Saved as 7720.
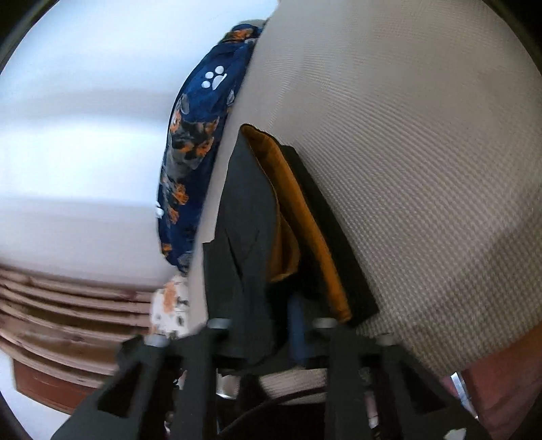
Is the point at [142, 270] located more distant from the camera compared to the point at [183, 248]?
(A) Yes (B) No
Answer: A
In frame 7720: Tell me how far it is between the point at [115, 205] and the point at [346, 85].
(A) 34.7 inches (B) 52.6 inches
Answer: A
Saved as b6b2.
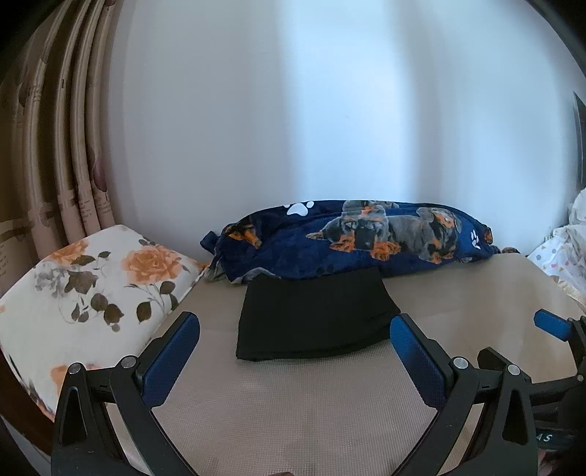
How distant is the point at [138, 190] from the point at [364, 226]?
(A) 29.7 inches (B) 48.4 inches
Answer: A
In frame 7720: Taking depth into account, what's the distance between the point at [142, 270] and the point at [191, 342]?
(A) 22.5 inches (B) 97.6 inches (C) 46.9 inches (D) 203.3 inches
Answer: C
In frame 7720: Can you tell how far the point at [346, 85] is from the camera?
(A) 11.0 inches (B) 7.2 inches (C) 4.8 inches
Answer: C
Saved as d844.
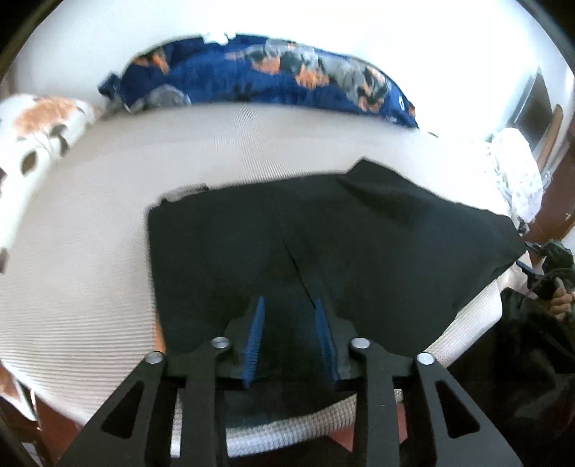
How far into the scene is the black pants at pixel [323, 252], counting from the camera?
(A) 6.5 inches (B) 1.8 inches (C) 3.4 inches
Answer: A
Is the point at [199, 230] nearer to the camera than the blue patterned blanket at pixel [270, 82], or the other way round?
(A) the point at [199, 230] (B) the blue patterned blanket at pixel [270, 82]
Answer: A
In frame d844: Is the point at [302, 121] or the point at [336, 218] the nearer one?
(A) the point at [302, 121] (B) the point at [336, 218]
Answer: B
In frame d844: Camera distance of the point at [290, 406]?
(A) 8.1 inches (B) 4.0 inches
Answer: B
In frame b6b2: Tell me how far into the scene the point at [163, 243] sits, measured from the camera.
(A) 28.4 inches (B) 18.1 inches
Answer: A
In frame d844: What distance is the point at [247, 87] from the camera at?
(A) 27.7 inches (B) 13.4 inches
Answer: B
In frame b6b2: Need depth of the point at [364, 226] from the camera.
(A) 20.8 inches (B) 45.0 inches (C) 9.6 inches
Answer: A
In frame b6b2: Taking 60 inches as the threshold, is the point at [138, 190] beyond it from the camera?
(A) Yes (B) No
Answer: B
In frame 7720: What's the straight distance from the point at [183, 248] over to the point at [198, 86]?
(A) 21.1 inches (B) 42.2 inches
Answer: A
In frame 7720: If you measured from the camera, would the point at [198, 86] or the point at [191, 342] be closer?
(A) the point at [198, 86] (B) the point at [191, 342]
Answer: B
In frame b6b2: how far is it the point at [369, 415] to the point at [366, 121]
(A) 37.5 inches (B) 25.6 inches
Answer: B
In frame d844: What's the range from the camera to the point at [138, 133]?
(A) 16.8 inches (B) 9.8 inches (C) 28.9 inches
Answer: B
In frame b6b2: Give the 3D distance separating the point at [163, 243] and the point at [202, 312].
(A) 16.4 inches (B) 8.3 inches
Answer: A
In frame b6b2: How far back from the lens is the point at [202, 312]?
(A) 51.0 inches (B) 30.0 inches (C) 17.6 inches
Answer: C
